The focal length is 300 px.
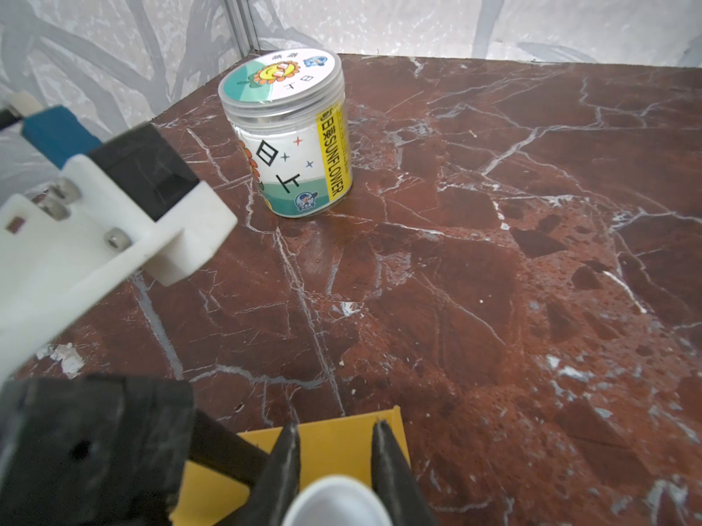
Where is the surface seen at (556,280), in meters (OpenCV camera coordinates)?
(0.120, 0.010, 0.181)

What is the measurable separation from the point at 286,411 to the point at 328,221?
0.130m

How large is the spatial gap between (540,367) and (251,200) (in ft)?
0.759

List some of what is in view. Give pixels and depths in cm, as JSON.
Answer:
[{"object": "jar", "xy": [288, 136], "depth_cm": 18.6}]

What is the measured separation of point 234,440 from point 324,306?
0.311 ft

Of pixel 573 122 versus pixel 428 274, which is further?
pixel 573 122

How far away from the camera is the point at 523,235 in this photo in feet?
0.668

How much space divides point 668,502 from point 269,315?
19.2 cm

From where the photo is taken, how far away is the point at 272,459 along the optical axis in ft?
0.247

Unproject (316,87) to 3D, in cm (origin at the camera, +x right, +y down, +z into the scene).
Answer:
(-2.1, -9.8, 17.6)

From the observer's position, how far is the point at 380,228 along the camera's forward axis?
0.723ft

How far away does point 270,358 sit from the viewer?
0.167 metres

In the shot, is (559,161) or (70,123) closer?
(70,123)

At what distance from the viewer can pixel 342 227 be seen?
0.736 ft

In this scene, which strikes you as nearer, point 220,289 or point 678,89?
point 220,289

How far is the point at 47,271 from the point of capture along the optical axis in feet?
0.247

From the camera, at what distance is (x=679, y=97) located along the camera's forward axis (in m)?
0.277

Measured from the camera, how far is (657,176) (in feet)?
0.731
